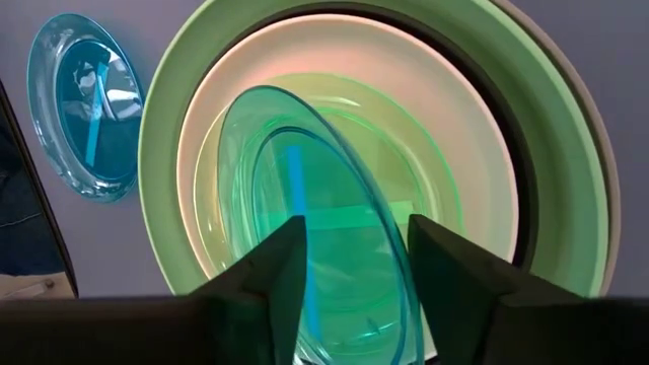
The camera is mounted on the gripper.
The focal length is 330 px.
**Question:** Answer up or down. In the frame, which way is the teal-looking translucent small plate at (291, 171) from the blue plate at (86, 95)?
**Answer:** down

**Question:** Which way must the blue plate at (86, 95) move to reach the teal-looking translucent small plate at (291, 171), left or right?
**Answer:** right

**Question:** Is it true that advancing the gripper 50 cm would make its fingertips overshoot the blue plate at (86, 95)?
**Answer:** yes

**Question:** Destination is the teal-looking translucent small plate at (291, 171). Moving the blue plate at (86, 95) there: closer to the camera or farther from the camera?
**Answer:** closer

